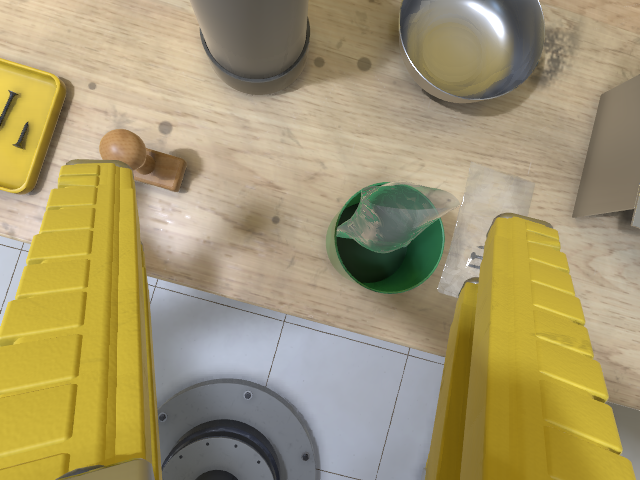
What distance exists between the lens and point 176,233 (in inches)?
14.10

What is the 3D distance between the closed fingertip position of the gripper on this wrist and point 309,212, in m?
0.223

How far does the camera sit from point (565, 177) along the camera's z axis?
39.0 centimetres

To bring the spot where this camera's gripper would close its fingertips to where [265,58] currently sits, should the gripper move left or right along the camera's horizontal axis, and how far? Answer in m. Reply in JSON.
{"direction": "left", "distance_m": 0.040}

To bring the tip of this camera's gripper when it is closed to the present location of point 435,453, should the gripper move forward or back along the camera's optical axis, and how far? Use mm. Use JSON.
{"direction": "back", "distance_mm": 48}

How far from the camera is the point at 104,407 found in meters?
0.061

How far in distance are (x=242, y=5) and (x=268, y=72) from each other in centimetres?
9.1

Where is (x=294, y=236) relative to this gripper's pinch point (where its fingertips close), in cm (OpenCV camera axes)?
(-2.1, -0.2, 22.0)

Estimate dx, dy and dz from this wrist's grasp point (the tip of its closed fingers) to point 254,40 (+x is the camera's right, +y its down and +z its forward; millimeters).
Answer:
(-44, -142, 135)

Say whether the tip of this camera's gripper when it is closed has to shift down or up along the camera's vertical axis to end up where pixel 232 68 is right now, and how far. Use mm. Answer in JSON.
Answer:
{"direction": "up", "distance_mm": 143}

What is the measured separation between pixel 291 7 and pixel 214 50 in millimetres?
85

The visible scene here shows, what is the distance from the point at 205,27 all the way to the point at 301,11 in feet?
0.234

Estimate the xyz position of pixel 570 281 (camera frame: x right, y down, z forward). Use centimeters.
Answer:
(6.8, 1.1, 10.7)

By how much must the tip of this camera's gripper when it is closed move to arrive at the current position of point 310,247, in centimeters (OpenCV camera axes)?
(-0.6, 0.8, 22.0)

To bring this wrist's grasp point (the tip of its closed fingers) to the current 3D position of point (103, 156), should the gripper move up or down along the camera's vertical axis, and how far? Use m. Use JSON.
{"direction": "up", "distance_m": 0.060}

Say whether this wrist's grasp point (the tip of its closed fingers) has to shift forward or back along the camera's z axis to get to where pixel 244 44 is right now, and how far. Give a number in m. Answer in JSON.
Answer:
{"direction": "forward", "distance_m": 0.140}

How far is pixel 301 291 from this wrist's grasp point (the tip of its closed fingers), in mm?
223

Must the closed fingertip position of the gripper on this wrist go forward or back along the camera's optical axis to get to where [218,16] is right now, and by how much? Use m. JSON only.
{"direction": "forward", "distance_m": 0.112}

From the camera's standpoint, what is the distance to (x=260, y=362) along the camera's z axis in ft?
3.902

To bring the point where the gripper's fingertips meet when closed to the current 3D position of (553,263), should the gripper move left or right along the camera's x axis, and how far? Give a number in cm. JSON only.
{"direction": "right", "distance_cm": 7.0}
